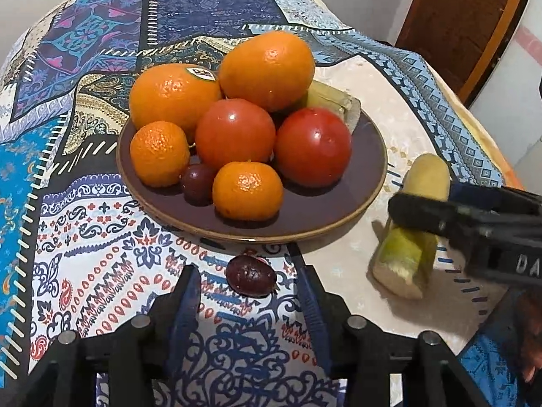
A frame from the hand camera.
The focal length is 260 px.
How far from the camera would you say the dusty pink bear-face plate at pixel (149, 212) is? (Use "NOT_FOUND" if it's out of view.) NOT_FOUND
Find a dark plum and give the pixel. (Use "NOT_FOUND" if it's out of view.) (251, 270)
At which pixel can you see the plate, and how far away, in centimeters? (Use "NOT_FOUND" if it's out of view.) (367, 171), 15.8 cm
